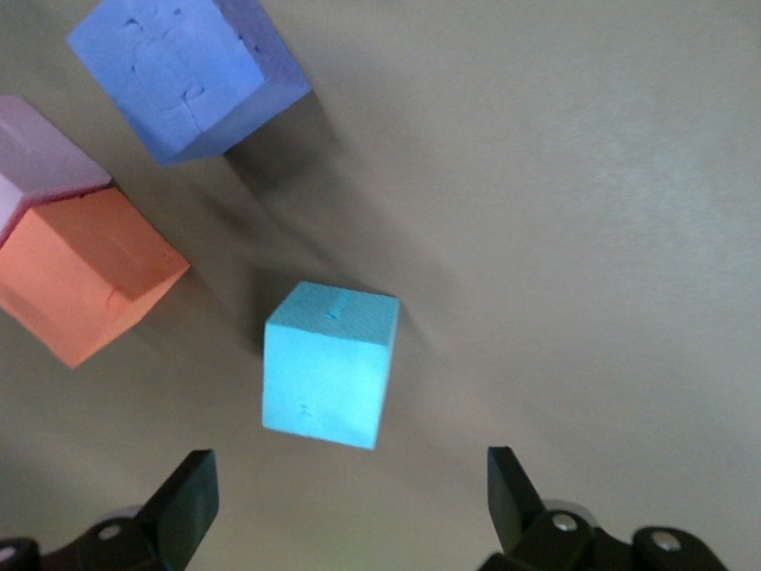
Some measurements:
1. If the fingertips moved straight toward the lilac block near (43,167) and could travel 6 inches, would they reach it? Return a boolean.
false
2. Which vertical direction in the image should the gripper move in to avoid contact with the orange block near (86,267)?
down
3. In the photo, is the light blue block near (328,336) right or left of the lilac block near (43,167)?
right
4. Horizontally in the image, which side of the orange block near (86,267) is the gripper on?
right
